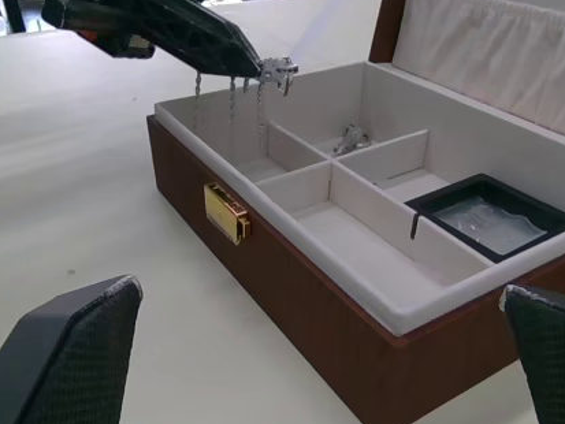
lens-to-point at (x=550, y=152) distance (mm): 284
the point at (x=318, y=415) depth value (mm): 204
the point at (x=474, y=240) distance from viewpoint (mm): 261
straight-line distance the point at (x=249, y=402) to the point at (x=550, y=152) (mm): 203
